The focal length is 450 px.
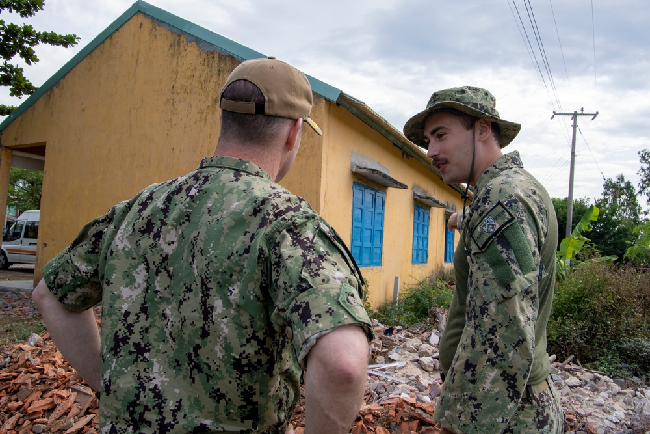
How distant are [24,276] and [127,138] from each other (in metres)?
8.35

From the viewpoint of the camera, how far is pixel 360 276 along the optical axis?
3.69 feet

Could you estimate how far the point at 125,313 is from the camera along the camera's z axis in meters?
1.23

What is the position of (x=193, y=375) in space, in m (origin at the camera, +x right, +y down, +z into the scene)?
(-0.33, 0.40, 1.14)

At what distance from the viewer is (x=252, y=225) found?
3.60 ft

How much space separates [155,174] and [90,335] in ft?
22.7

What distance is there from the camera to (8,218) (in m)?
25.8

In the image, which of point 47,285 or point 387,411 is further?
point 387,411

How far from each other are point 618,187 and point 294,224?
1836 inches

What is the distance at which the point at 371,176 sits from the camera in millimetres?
7852

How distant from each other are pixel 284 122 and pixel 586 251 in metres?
11.4

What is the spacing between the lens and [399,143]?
899cm

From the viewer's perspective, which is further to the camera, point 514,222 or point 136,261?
point 514,222

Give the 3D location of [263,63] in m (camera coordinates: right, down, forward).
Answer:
(-0.18, -0.45, 1.33)

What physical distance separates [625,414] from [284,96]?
519cm

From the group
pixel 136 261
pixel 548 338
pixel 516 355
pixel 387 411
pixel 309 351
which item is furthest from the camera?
pixel 548 338

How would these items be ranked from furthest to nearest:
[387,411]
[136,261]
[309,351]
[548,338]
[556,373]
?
1. [548,338]
2. [556,373]
3. [387,411]
4. [136,261]
5. [309,351]

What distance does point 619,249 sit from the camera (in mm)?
23891

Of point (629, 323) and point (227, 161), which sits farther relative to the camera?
point (629, 323)

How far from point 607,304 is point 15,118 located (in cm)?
1193

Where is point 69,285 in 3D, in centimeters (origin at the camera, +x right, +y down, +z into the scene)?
(-78, 21, 137)

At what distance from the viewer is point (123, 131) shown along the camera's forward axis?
841 cm

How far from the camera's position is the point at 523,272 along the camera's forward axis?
151 cm
